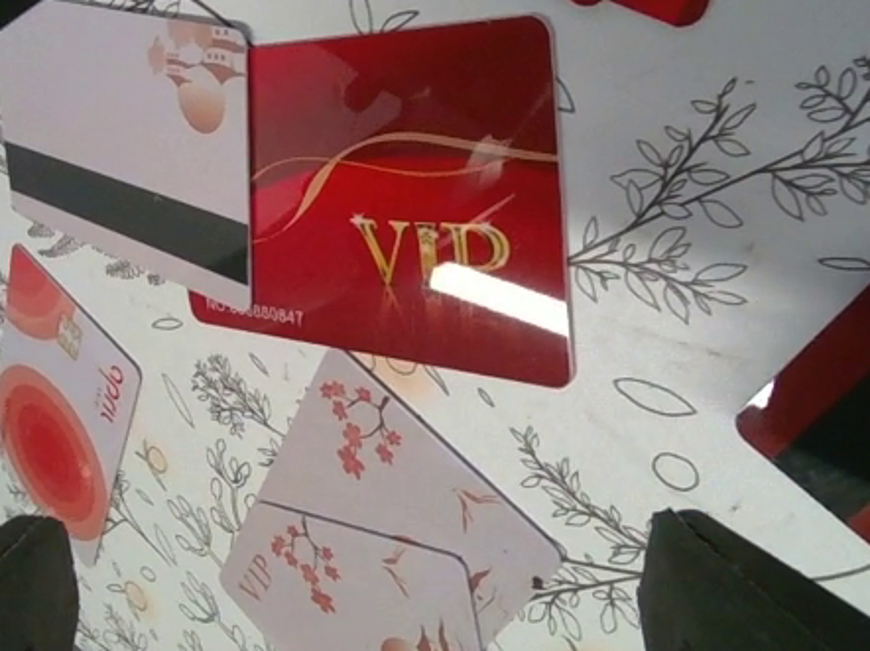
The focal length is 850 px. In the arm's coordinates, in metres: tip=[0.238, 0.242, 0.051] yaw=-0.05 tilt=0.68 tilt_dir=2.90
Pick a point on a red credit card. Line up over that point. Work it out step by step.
Red credit card: at (400, 118)
Where the gripper would land: (554, 405)
Error right in the image ≈ -0.027 m
Error up in the image ≈ 0.041 m
Image right, in the arm's axes = (cos(yaw), sin(yaw)) = (cos(-0.05), sin(-0.05)) = (0.999, -0.050)
Image up, in the arm's axes = (-sin(yaw), cos(yaw)) = (0.050, 0.999)
Move = error right * image right + error up * image up = -0.027 * (0.999, -0.050) + 0.041 * (0.050, 0.999) = (-0.025, 0.042) m
Target = tip + move = (0.238, 0.242) + (-0.025, 0.042) = (0.213, 0.284) m
Length of the move = sqrt((-0.025)^2 + 0.042^2) = 0.049 m
Lined up before the move (within 0.02 m)? 0.049 >= 0.02, so no
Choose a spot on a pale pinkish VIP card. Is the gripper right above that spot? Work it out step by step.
Pale pinkish VIP card: at (367, 469)
Where the gripper would land: (554, 405)
Error right in the image ≈ -0.037 m
Error up in the image ≈ -0.026 m
Image right, in the arm's axes = (cos(yaw), sin(yaw)) = (cos(-0.05), sin(-0.05)) = (0.999, -0.050)
Image up, in the arm's axes = (-sin(yaw), cos(yaw)) = (0.050, 0.999)
Move = error right * image right + error up * image up = -0.037 * (0.999, -0.050) + (-0.026) * (0.050, 0.999) = (-0.038, -0.024) m
Target = tip + move = (0.238, 0.242) + (-0.038, -0.024) = (0.200, 0.218) m
Length of the move = sqrt((-0.038)^2 + (-0.024)^2) = 0.045 m
Lined up (within 0.02 m)? 0.045 >= 0.02, so no
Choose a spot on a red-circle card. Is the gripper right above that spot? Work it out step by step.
Red-circle card: at (71, 378)
Where the gripper would land: (554, 405)
Error right in the image ≈ -0.133 m
Error up in the image ≈ -0.036 m, ignoring height (the point only appears above the landing spot because of the viewpoint)
Image right, in the arm's axes = (cos(yaw), sin(yaw)) = (cos(-0.05), sin(-0.05)) = (0.999, -0.050)
Image up, in the arm's axes = (-sin(yaw), cos(yaw)) = (0.050, 0.999)
Move = error right * image right + error up * image up = -0.133 * (0.999, -0.050) + (-0.036) * (0.050, 0.999) = (-0.135, -0.029) m
Target = tip + move = (0.238, 0.242) + (-0.135, -0.029) = (0.103, 0.213) m
Length of the move = sqrt((-0.135)^2 + (-0.029)^2) = 0.138 m
Lined up (within 0.02 m)? 0.138 >= 0.02, so no
